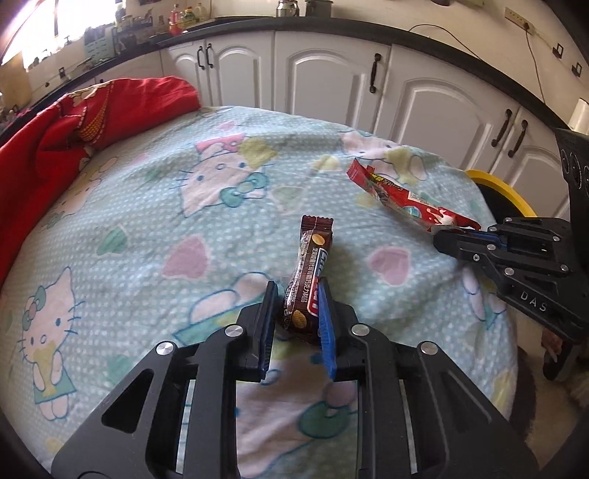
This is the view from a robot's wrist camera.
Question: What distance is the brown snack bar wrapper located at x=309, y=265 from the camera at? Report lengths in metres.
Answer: 0.122 metres

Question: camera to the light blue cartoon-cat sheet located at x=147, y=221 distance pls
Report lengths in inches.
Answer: 5.8 inches

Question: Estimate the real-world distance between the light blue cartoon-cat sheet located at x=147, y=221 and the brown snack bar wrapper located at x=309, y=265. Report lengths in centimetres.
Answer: 12.6 centimetres

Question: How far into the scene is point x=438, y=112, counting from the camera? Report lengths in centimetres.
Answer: 46.3 centimetres

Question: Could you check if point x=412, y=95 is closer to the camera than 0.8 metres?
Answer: yes

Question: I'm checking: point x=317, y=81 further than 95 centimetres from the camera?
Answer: no

